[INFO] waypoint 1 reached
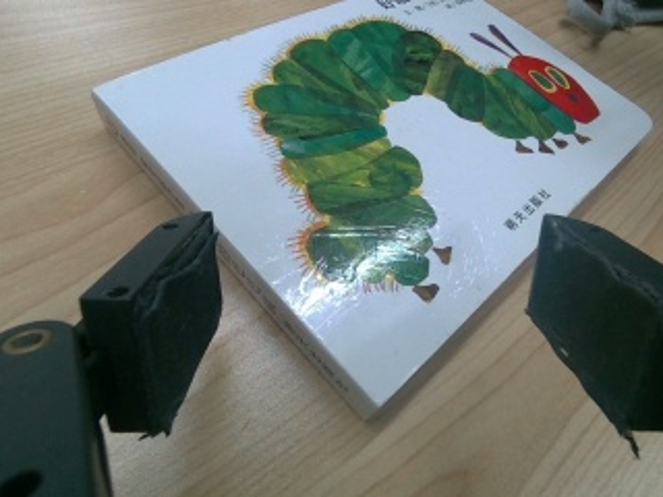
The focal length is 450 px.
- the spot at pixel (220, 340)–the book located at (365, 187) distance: 6.0 centimeters.
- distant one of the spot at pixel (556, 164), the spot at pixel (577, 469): The spot at pixel (556, 164).
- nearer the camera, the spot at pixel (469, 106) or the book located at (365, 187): The book located at (365, 187).
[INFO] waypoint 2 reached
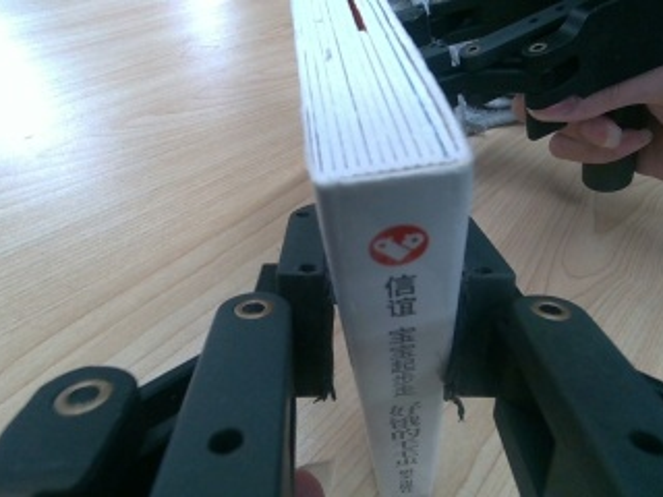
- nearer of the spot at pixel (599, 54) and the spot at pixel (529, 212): The spot at pixel (599, 54).
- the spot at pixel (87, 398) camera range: 6.2 centimeters.
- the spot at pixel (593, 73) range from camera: 14.5 centimeters.
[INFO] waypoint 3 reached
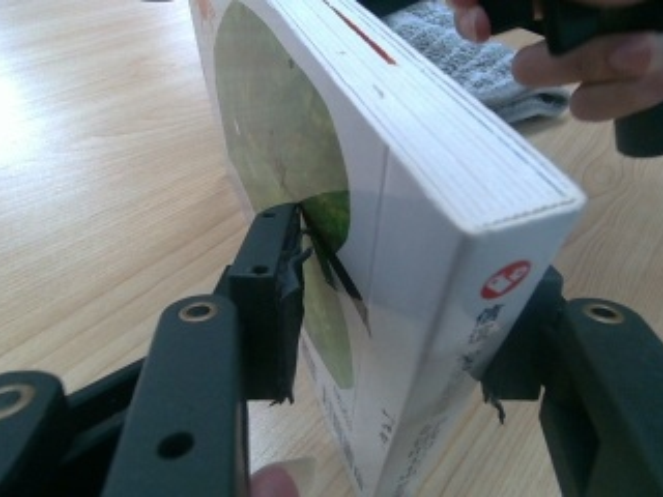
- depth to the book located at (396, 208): 6.5 centimeters.
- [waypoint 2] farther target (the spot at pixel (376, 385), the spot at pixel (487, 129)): The spot at pixel (487, 129).
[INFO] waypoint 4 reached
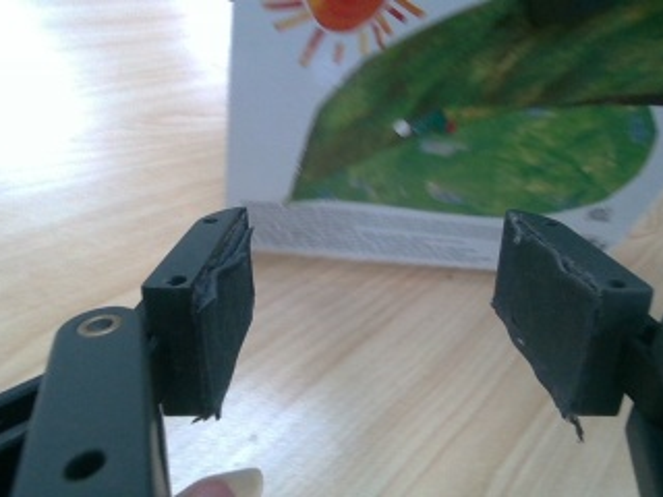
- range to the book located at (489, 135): 17.3 centimeters.
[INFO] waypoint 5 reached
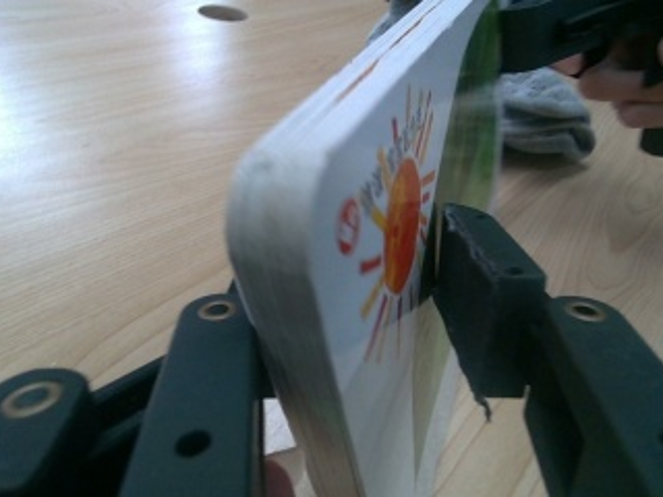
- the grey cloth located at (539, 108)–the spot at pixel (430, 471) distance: 24.1 centimeters.
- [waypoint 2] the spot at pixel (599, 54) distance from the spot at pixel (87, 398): 16.6 centimeters.
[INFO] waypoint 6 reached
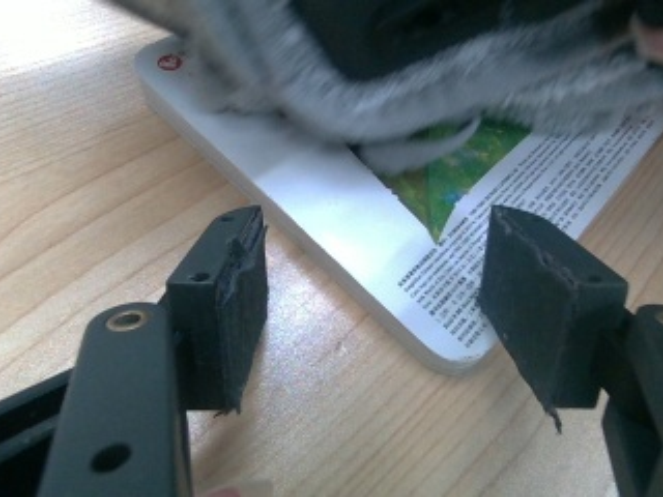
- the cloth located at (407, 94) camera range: 10.0 centimeters.
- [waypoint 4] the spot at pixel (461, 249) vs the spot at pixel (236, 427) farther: The spot at pixel (461, 249).
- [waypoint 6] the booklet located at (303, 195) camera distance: 11.3 centimeters.
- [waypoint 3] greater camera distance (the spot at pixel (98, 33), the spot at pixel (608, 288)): The spot at pixel (98, 33).
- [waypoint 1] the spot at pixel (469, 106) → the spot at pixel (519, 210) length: 4.8 centimeters.
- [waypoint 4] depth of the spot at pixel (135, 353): 6.6 centimeters.
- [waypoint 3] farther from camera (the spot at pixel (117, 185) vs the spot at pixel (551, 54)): The spot at pixel (117, 185).
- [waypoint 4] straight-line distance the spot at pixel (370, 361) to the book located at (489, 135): 10.0 centimeters.
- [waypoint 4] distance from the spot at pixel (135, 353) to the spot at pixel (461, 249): 16.9 centimeters.
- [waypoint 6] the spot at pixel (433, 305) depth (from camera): 10.2 centimeters.
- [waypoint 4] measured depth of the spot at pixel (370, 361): 17.4 centimeters.
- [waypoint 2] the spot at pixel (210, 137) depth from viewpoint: 25.4 centimeters.
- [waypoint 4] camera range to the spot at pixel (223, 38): 35.6 centimeters.
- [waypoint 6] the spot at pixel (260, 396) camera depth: 9.8 centimeters.
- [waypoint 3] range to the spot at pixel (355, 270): 8.6 centimeters.
